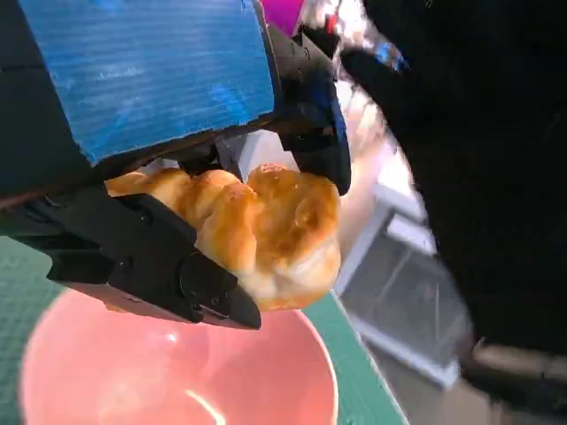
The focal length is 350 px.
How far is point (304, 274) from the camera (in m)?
0.12
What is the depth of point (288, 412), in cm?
26.2
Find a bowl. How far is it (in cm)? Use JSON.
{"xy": [178, 381], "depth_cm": 29.0}
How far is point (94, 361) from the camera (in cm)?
23.9
